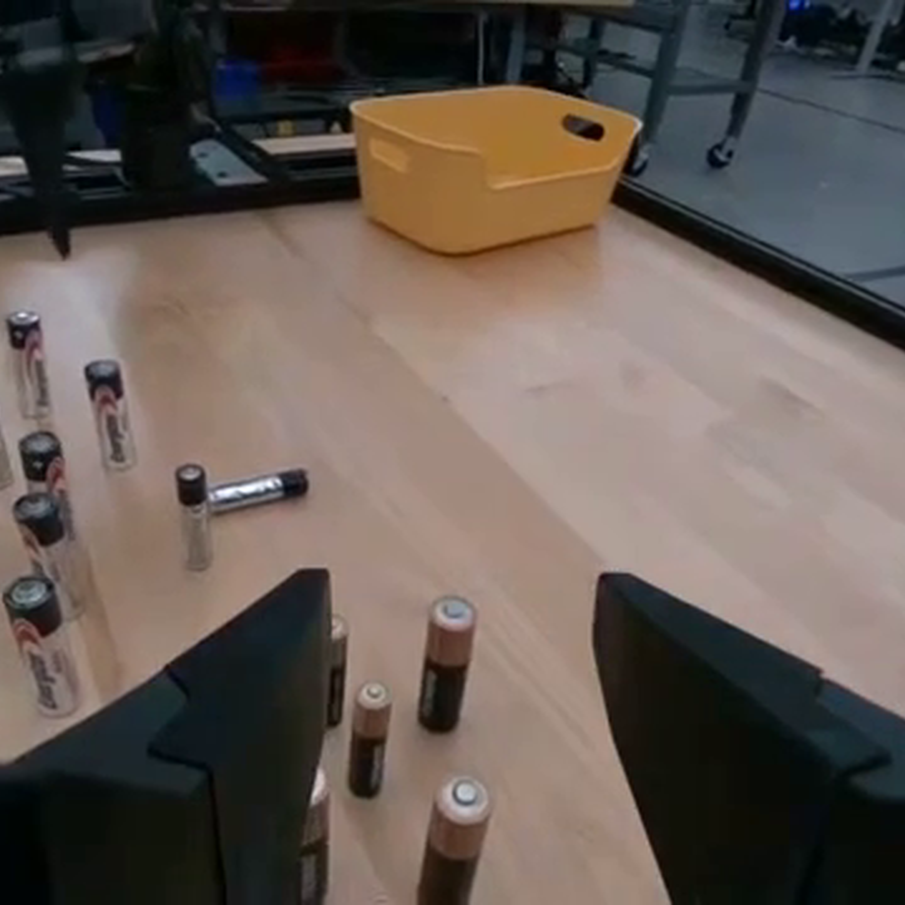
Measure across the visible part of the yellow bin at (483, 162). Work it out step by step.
True size ≈ 20.2 cm
Edges: (364, 180), (624, 156)
Size in pixels = √((624 − 364)² + (180 − 156)²) = 261 px
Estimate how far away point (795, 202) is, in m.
3.486
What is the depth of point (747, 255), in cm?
59.4
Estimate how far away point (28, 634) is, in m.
0.231
